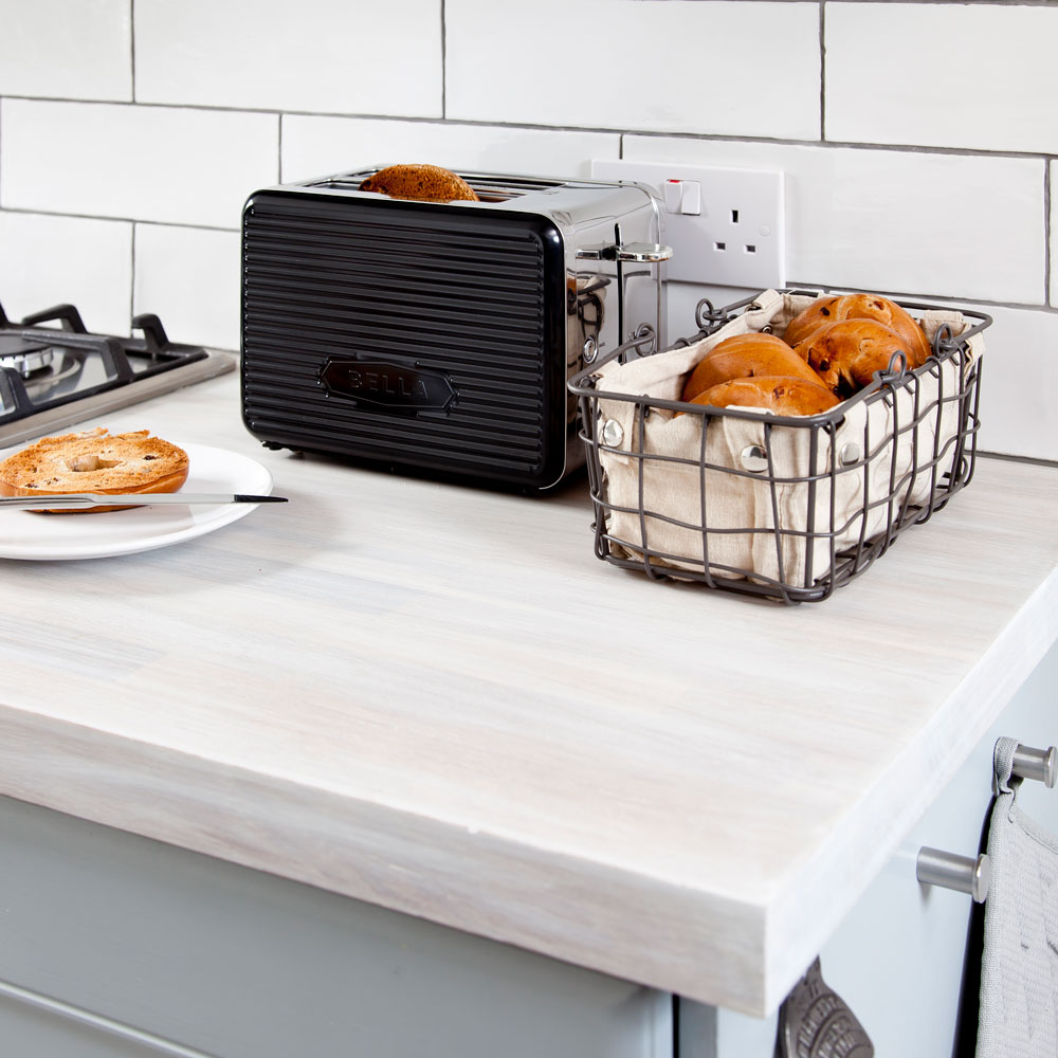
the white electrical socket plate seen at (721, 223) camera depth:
5 ft
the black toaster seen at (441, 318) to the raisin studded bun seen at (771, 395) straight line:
1 ft
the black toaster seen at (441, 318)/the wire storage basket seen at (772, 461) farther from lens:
the black toaster
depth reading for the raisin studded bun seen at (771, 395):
4 ft
